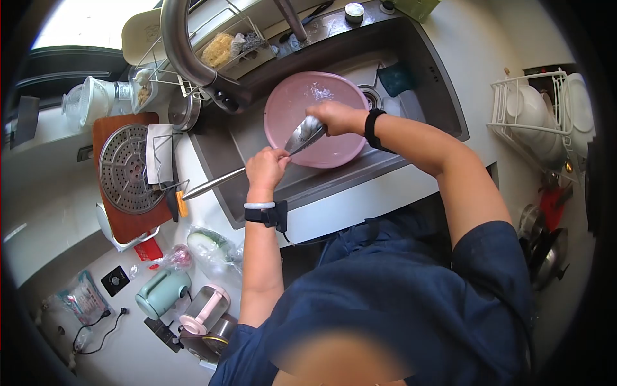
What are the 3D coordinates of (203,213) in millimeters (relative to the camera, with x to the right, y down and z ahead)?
(-322, 87, 599)

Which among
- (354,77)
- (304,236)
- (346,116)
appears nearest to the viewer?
(346,116)

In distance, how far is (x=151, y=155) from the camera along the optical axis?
1.481ft

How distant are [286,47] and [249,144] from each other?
39.4 centimetres

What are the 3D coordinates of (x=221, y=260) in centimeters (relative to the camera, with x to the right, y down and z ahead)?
(-22.5, 20.7, 50.4)

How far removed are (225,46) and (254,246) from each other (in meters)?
0.425

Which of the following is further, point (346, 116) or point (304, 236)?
point (304, 236)

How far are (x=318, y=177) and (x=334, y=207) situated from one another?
0.193 metres

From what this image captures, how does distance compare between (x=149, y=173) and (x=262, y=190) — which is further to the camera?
(x=149, y=173)

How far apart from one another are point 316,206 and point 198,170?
1.234 ft

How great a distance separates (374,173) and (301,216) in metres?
0.218

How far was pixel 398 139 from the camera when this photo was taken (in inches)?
11.41

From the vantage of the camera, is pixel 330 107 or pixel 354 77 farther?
pixel 354 77

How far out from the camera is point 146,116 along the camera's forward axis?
1.402ft

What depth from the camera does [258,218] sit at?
0.372 meters

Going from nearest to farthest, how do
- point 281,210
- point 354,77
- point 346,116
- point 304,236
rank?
point 346,116, point 281,210, point 304,236, point 354,77

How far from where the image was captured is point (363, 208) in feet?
1.577

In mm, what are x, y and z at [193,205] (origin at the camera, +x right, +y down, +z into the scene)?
(-362, 61, 598)

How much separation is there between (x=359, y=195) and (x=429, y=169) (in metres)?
0.230

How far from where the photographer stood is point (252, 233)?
14.79 inches

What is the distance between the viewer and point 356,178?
0.486 meters

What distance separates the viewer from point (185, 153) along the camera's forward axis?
0.548 m

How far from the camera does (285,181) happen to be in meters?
0.678
